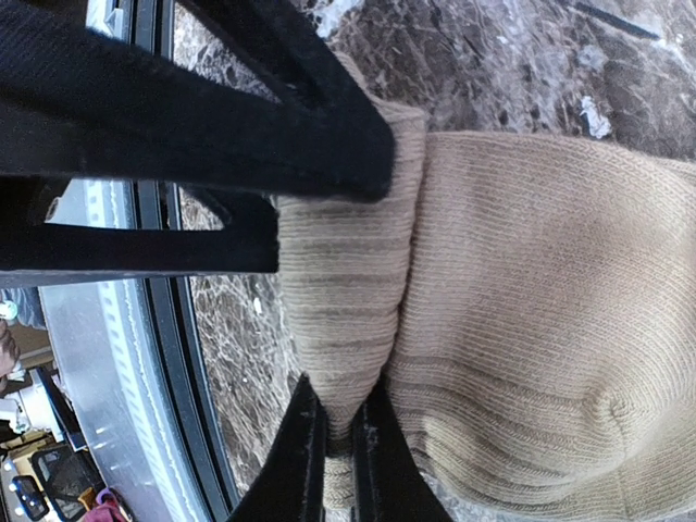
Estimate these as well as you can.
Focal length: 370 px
Which is farther from the spot the photo was taken from, pixel (243, 210) or pixel (152, 318)? Reply in plain English.
=> The more distant is pixel (152, 318).
What is the depth value of pixel (470, 106)? A rough figure will do. Reply in plain English.
=> Looks like 67 millimeters.
I need the actual distance from pixel (470, 106) to pixel (243, 210), not the on-screen one. A rough figure will do. Reply in plain English.
=> About 56 millimeters apart.
Am I right that pixel (54, 479) is closer to the camera than pixel (513, 338), or not? (Y/N)
=> N
the depth at pixel (297, 300)? A rough figure will do. Reply in plain English.
=> Around 73 millimeters.
Depth estimate for pixel (474, 285), please. A rough figure will do. Reply in plain English.
=> The depth is 68 millimeters.
Work out how far pixel (54, 479) is from pixel (152, 318). A rough figure will do. Reply in plain English.
=> I'd say 2156 millimeters.
